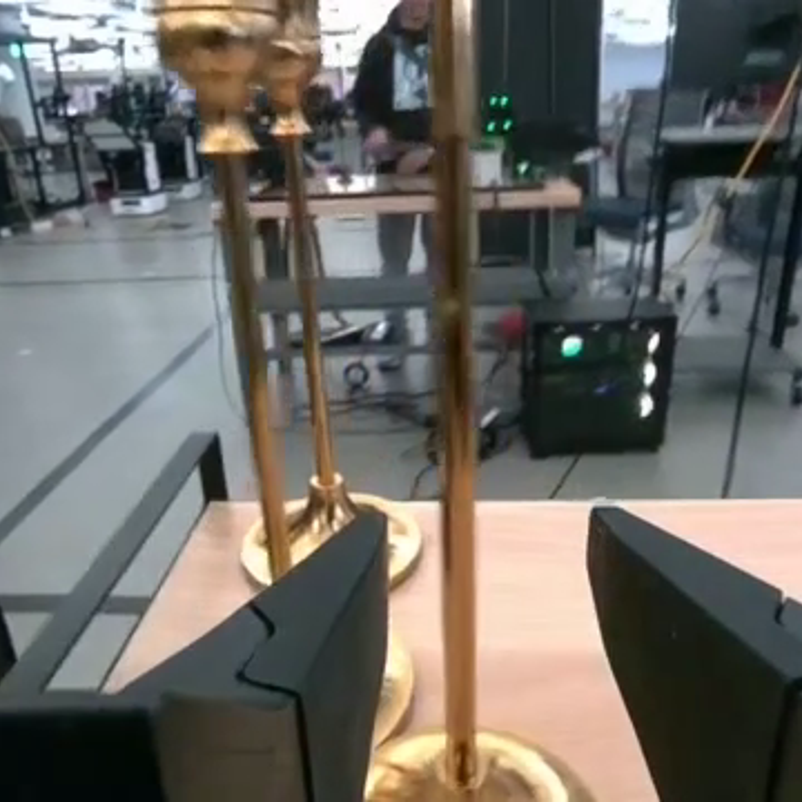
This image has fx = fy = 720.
- Is the candle stick holder seen at 406,769 less than 5in from the gripper's fingertips?
[A] Yes
[B] No
- [A] Yes
